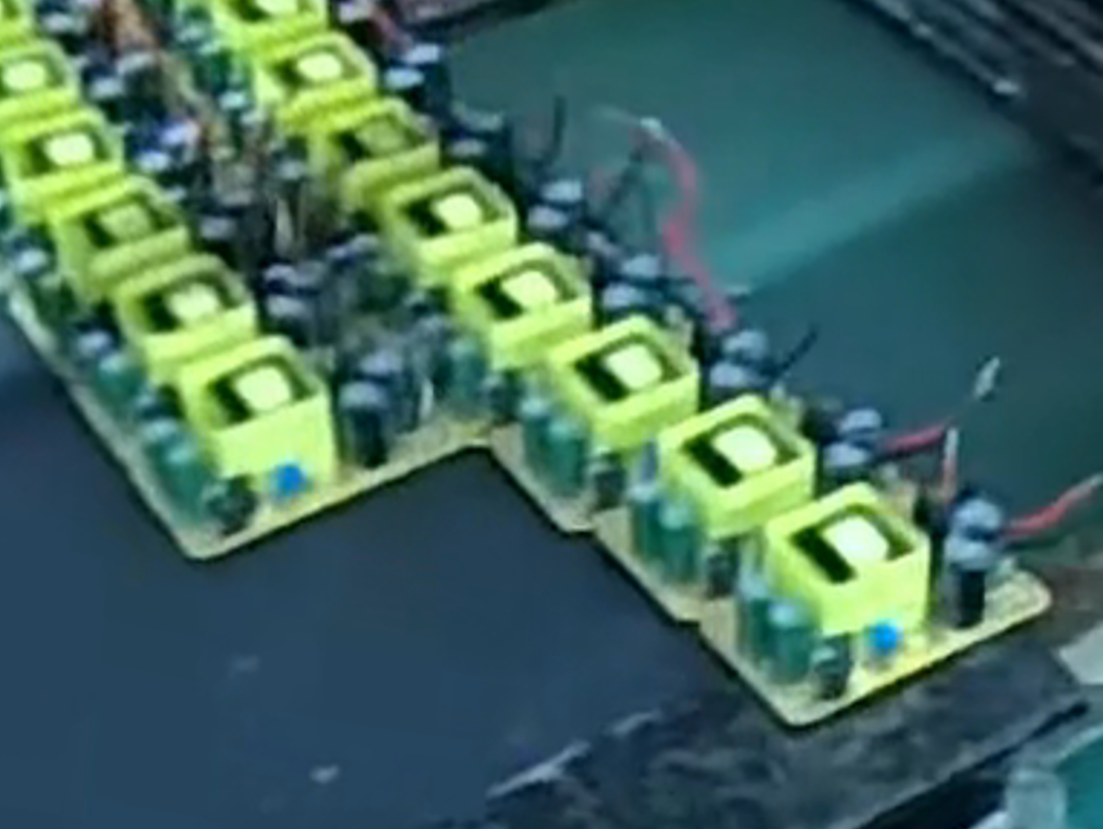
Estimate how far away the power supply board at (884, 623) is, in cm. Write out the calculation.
Endpoints: (767, 708), (1039, 576)
Actual size ≈ 6.1 cm
Apparent size = √((1039 - 767)² + (708 - 576)²) = 302 px
Focal length ≈ 2210 px
Distance = focal length · actual size / apparent size = 2210 · 6.1 / 302 = 44.6 cm
